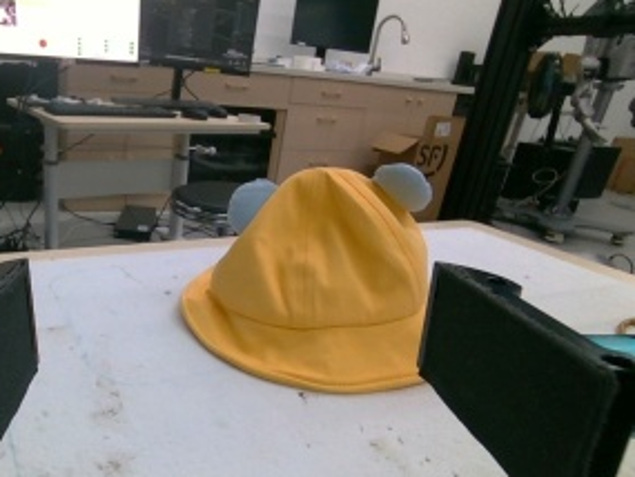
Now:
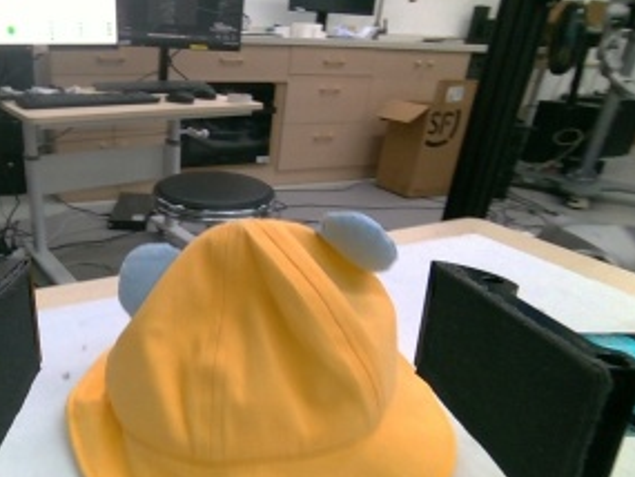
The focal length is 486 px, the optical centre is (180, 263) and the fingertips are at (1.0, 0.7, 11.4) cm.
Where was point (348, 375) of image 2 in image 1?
[401, 268]
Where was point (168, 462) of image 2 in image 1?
[271, 329]
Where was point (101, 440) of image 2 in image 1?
[213, 321]
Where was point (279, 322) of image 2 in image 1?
[349, 235]
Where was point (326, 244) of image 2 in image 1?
[380, 188]
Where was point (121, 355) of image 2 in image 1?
[231, 259]
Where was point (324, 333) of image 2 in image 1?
[384, 239]
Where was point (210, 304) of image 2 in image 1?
[298, 223]
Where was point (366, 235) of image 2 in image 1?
[412, 178]
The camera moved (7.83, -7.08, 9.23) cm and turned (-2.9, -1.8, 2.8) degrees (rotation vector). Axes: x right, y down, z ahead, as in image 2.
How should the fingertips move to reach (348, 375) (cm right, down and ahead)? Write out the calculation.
In image 1: (401, 268)
Lens distortion: small
Corrected for the turn = (401, 268) rotated by (2.9, 1.8, -2.8) degrees = (419, 232)
Shift in y = 232 - 375 = -143 px
Pixels from centre = 232 - 263 = -31 px
Depth = (focal length * move down - pixels from centre * move ahead) / shift = (486 * (-7.08) - (-31) * 9.23) / (-143) = (-3440.88 - (-286.13)) / (-143) = -3154.75 / (-143) = 22.1 cm
Right of the camera = (x - centre x) * depth / focal length = (348 - 180) * 22.1 / 486 = 7.6 cm
Down from the camera = (y - centre y) * depth / focal length = (375 - 263) * 22.1 / 486 = 5.1 cm
Offset = (right, down, depth) - fingertips = (7.6, 5.1, 22.1) - (1.0, 0.7, 11.4) = (6.6, 4.4, 10.7) cm
Is that point where the fingertips would close? no
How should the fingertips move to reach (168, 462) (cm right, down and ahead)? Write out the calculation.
In image 1: (271, 329)
Lens distortion: small
Corrected for the turn = (271, 329) rotated by (2.9, 1.8, -2.8) degrees = (289, 300)
Shift in y = 300 - 462 = -162 px
Pixels from centre = 300 - 263 = 37 px
Depth = (focal length * move down - pixels from centre * move ahead) / shift = (486 * (-7.08) - 37 * 9.23) / (-162) = (-3440.88 - 341.51) / (-162) = -3782.39 / (-162) = 23.3 cm
Right of the camera = (x - centre x) * depth / focal length = (168 - 180) * 23.3 / 486 = -0.6 cm
Down from the camera = (y - centre y) * depth / focal length = (462 - 263) * 23.3 / 486 = 9.5 cm
Offset = (right, down, depth) - fingertips = (-0.6, 9.5, 23.3) - (1.0, 0.7, 11.4) = (-1.6, 8.8, 11.9) cm
Is that point where the fingertips would close? no
